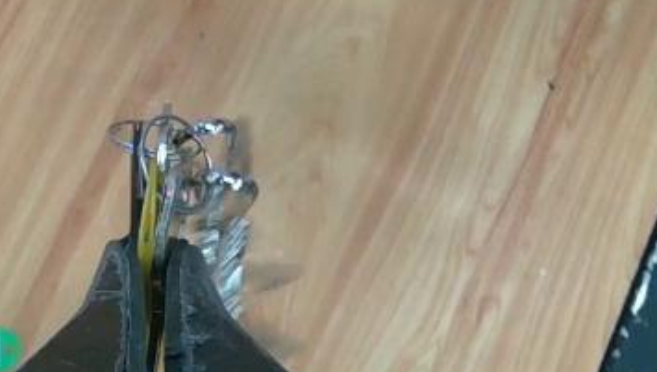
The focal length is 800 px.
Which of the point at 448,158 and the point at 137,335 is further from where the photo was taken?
the point at 448,158

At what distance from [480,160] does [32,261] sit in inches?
9.43

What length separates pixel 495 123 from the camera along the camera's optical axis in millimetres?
437

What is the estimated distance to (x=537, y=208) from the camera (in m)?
0.430

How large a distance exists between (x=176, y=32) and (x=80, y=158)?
88 mm

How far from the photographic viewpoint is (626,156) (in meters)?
0.437

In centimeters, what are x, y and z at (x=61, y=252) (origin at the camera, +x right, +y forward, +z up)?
(-14.1, 40.9, -3.6)

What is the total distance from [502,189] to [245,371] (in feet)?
1.167

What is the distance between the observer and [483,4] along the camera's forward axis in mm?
450

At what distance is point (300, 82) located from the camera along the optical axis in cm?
43.5

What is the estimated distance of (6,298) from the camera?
15.85 inches

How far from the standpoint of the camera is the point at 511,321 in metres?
0.418

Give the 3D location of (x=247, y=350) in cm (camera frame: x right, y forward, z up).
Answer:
(-1.0, 9.5, -1.9)

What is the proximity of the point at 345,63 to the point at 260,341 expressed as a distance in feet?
0.504

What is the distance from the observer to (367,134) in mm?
432

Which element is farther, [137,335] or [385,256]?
[385,256]

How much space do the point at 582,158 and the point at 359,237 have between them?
4.66 inches

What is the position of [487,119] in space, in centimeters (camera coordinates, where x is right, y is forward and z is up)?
(7.9, 43.7, 3.5)

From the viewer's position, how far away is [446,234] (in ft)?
1.391

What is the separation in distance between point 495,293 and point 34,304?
0.769 feet
